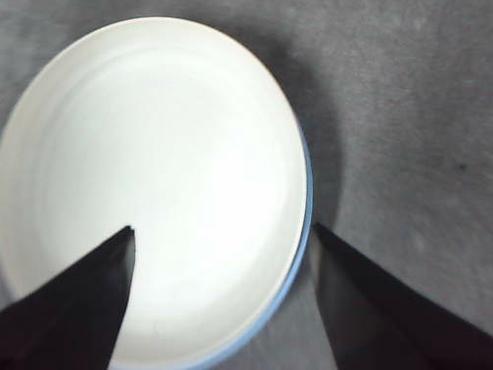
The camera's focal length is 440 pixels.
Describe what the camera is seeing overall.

A round white dish with a bluish outer side sits on a dark grey, mottled surface. Two blurry dark gripper fingers reach in from the bottom of the view, one of them overlapping the dish. Nothing else is clearly visible.

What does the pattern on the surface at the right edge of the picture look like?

Mottled dark grey with lighter patches

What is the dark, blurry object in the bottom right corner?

It is one of the gripper's fingers.

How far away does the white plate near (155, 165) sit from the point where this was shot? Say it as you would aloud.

Twenty-eight centimetres.

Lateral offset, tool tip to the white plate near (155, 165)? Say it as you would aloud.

Four centimetres left.

